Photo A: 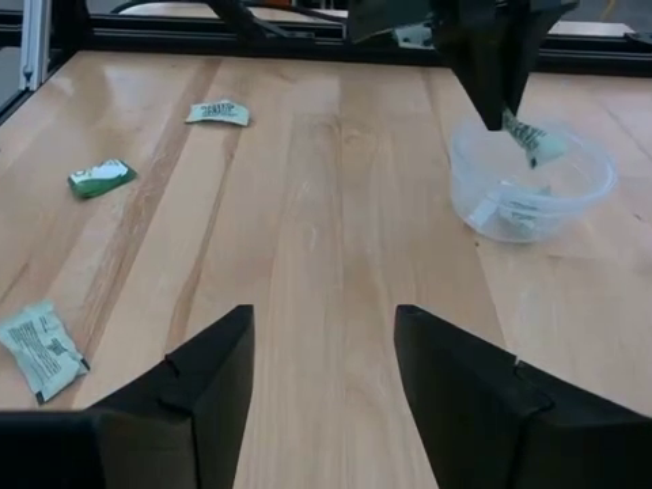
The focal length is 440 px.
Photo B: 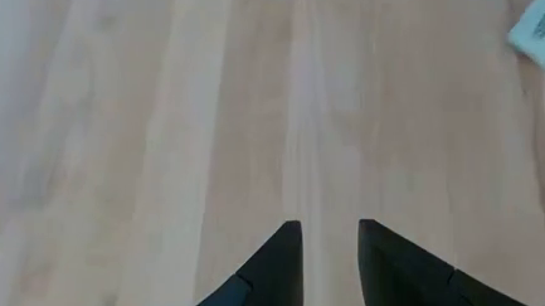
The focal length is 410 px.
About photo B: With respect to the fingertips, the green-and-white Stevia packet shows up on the right side of the frame.
